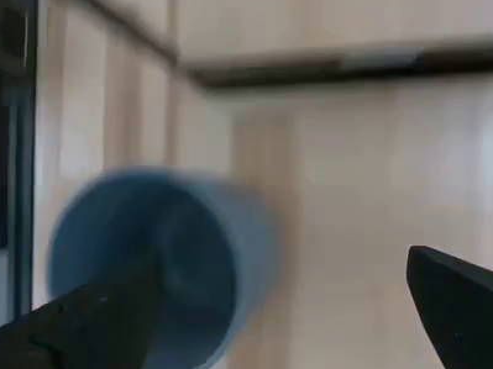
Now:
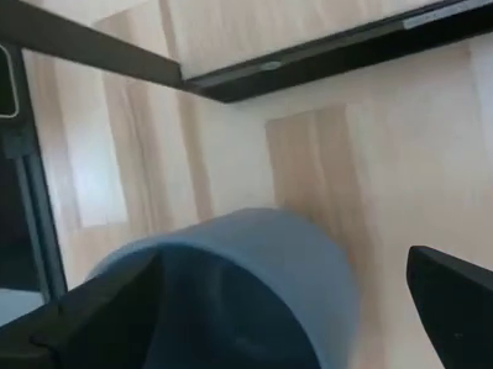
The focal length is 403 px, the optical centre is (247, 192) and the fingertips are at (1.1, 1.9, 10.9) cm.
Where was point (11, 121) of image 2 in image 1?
[16, 70]
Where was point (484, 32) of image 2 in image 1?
[407, 80]
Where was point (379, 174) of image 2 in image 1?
[311, 171]
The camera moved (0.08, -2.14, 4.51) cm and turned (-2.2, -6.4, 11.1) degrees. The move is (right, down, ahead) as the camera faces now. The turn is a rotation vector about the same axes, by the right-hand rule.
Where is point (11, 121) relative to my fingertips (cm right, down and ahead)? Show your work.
Match in image 1: (16, 70)
Lens distortion: small
Corrected for the turn = (16, 70) rotated by (2.2, 6.4, -11.1) degrees = (51, 101)
Shift in x = 51 - 11 = 40 px
Pixels from centre = 51 - 247 = -196 px
Depth = (focal length * move right - pixels from centre * move ahead) / shift = (403 * 0.08 - (-196) * 4.51) / 40 = (32.24 - (-883.96)) / 40 = 916.2 / 40 = 22.9 cm
Right of the camera = (x - centre x) * depth / focal length = (11 - 247) * 22.9 / 403 = -13.4 cm
Down from the camera = (y - centre y) * depth / focal length = (121 - 192) * 22.9 / 403 = -4.0 cm
From the fingertips = (right, down, depth) - fingertips = (-13.4, -4.0, 22.9) - (1.1, 1.9, 10.9) = (-14.5, -5.9, 12.0) cm
Is that point where the fingertips would close? no
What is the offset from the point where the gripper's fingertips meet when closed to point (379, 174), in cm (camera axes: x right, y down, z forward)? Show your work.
Match in image 1: (311, 171)
Lens distortion: small
Corrected for the turn = (311, 171) rotated by (2.2, 6.4, -11.1) degrees = (351, 138)
Shift in y = 138 - 174 = -36 px
Pixels from centre = 138 - 192 = -54 px
Depth = (focal length * move down - pixels from centre * move ahead) / shift = (403 * (-2.14) - (-54) * 4.51) / (-36) = (-862.42 - (-243.54)) / (-36) = -618.88 / (-36) = 17.2 cm
Right of the camera = (x - centre x) * depth / focal length = (379 - 247) * 17.2 / 403 = 5.6 cm
Down from the camera = (y - centre y) * depth / focal length = (174 - 192) * 17.2 / 403 = -0.8 cm
From the fingertips = (right, down, depth) - fingertips = (5.6, -0.8, 17.2) - (1.1, 1.9, 10.9) = (4.5, -2.7, 6.3) cm
Is that point where the fingertips would close? no
